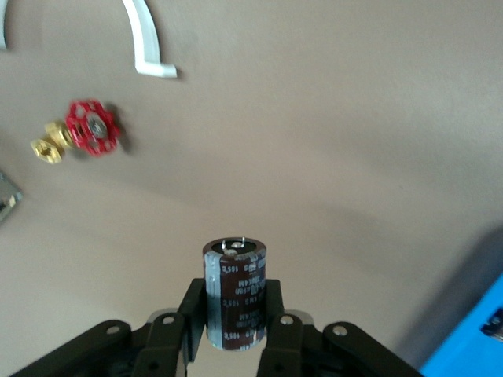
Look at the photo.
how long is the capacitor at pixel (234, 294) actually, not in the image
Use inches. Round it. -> 2 in.
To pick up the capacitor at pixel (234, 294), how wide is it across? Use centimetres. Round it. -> roughly 3 cm
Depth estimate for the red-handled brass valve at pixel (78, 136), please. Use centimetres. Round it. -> It's 26 cm away.
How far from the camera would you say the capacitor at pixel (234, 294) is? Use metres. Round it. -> 0.13 m.
